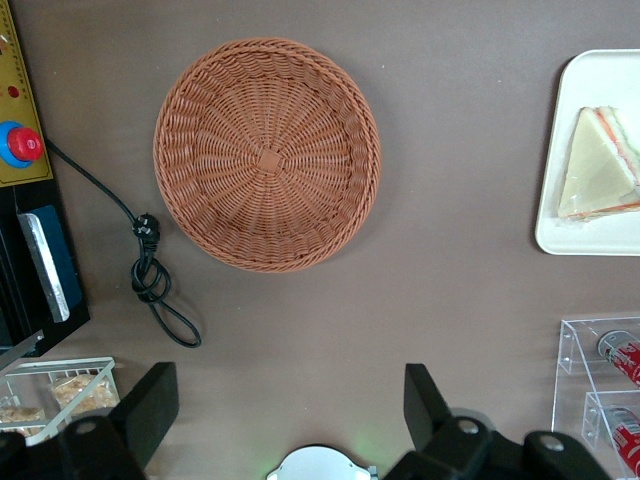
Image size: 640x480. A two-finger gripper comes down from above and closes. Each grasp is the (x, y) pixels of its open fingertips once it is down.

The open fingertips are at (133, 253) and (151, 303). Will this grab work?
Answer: Yes

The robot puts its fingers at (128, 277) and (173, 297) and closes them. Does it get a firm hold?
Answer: Yes

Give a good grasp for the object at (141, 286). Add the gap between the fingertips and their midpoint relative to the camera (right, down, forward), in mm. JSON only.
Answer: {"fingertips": [[128, 284], [179, 288]], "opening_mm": 81, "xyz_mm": [-264, 64, 604]}

